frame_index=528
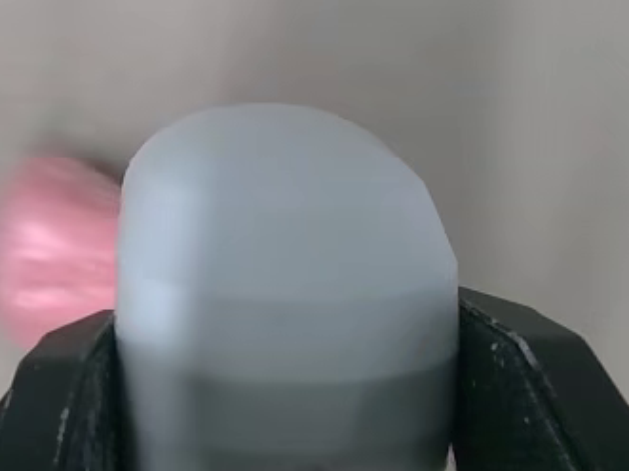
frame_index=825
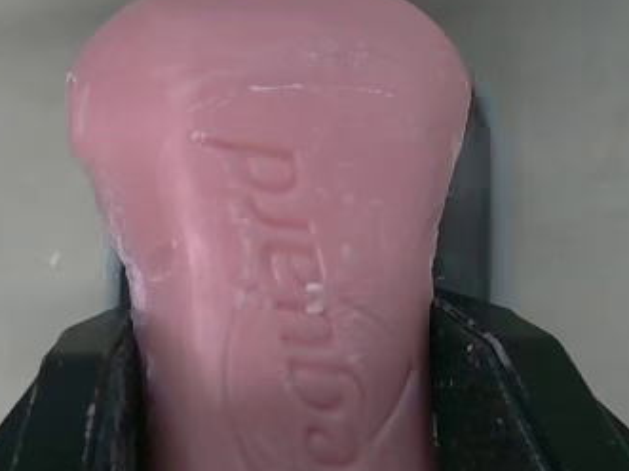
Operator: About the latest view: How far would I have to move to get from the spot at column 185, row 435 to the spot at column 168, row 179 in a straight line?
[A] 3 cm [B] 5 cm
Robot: A
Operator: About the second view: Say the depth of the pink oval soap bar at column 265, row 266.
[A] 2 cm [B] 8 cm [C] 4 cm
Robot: B
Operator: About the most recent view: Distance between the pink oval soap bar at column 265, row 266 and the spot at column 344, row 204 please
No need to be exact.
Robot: 1 cm
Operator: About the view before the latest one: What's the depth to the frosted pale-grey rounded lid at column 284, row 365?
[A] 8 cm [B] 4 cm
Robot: A
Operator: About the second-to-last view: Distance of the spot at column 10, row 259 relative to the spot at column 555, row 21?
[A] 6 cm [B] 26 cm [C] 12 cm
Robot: C
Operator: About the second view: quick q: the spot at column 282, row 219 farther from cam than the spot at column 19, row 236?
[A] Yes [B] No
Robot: B
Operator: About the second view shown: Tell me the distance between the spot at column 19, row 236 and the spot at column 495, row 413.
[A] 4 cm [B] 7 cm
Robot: B
